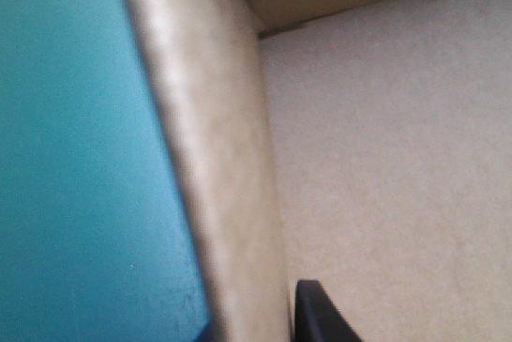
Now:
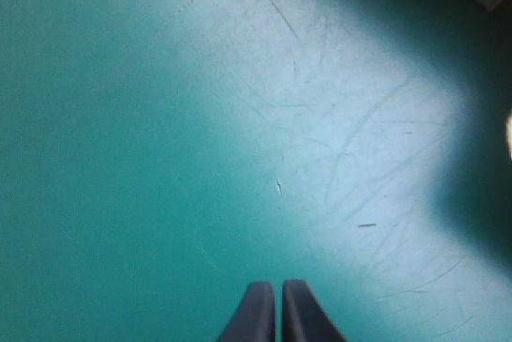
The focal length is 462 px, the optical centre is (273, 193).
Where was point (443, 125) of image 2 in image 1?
out of view
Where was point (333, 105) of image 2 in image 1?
out of view
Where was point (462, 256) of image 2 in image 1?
out of view
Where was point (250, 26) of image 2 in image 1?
out of view
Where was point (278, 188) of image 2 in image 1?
out of view
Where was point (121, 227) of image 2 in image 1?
out of view
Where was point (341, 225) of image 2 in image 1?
out of view
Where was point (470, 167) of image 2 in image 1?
out of view
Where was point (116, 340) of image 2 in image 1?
out of view
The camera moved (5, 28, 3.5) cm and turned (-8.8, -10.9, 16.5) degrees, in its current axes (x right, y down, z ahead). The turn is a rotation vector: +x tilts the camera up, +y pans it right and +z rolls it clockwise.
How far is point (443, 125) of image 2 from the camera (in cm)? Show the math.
In image 1: out of view, so can't triangulate
Depth by eye ≈ 24.7 cm
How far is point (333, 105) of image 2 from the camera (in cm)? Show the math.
In image 1: out of view, so can't triangulate
Depth by eye ≈ 25.9 cm
